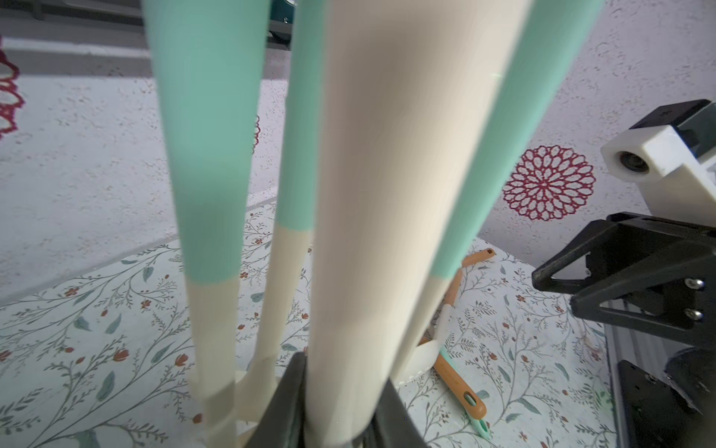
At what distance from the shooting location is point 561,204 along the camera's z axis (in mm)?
581

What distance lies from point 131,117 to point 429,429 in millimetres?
513

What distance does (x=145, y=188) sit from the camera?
1.464 feet

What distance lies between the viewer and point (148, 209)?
18.34 inches

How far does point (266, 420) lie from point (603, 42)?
2.415 ft

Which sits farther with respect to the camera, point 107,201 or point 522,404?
point 107,201

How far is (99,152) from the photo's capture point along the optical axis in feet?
1.237

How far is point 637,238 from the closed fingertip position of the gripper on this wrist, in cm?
27.6

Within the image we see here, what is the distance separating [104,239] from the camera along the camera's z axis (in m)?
0.431

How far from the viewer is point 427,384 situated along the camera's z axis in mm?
77

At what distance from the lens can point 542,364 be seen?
1.355 feet

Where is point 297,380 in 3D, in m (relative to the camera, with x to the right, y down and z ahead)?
(-0.013, 0.046, 0.078)

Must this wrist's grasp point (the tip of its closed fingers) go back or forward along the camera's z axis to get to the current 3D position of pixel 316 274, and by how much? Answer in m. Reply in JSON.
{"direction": "back", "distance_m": 0.044}

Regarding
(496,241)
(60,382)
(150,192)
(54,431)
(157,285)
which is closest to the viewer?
(54,431)

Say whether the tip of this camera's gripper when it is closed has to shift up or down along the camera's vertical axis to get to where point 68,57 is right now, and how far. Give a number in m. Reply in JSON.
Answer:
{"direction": "up", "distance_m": 0.244}

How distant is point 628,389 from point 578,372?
0.219 ft

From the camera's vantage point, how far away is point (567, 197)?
1.870ft

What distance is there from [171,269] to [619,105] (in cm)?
87.0

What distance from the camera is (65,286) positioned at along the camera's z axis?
0.375 metres

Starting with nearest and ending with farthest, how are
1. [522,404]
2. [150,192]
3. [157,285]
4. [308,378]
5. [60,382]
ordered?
1. [308,378]
2. [60,382]
3. [522,404]
4. [157,285]
5. [150,192]

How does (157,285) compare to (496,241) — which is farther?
(496,241)

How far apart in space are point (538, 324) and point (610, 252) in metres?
0.333

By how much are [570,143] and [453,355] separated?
496mm

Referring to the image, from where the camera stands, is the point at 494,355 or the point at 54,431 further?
the point at 494,355

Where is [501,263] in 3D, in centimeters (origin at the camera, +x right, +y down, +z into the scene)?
(39.0, 9.5, 60.5)

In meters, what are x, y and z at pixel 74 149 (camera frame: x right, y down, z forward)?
(-0.377, -0.097, 0.354)

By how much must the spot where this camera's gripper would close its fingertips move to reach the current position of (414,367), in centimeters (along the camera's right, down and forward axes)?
(10.6, 14.3, 25.9)
